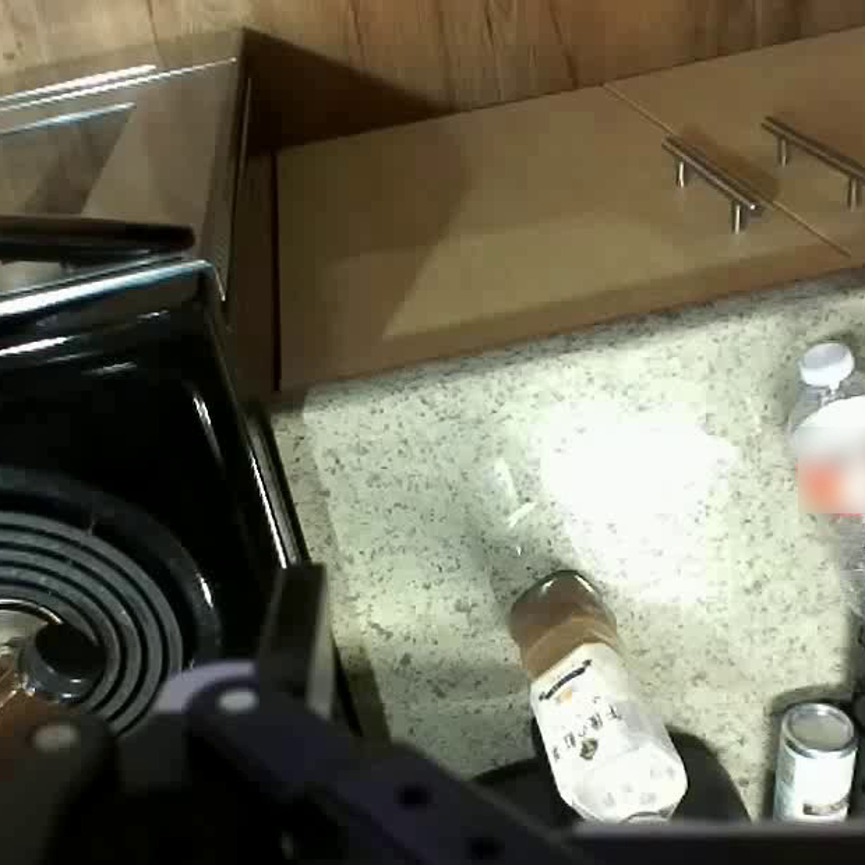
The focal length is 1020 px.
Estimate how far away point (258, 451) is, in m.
0.53
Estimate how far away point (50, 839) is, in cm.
9.2
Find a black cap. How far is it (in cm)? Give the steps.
Position in the image: (59, 657)
Endpoints: (30, 640), (92, 687)
Span in the image = sqrt((92 - 30)^2 + (687 - 640)^2) = 78 px
True span: about 4.5 cm
Distance = focal length * true span / span in the image = 1020 * 4.5 / 78 = 58.8 cm
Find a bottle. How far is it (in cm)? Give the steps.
Position in the image: (604, 737)
Endpoints: (538, 730), (632, 685)
Span in the image = sqrt((632 - 538)^2 + (730 - 685)^2) = 104 px
True span: about 6.2 cm
Distance = focal length * true span / span in the image = 1020 * 6.2 / 104 = 60.8 cm
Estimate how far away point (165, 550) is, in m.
0.56
